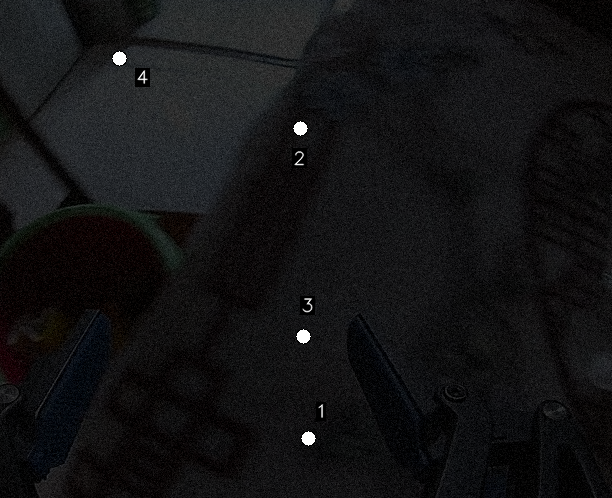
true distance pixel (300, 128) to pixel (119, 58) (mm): 1543
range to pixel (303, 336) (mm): 250
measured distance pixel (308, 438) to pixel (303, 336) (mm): 68
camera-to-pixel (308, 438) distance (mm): 224
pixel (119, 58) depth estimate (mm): 1413
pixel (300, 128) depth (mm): 319
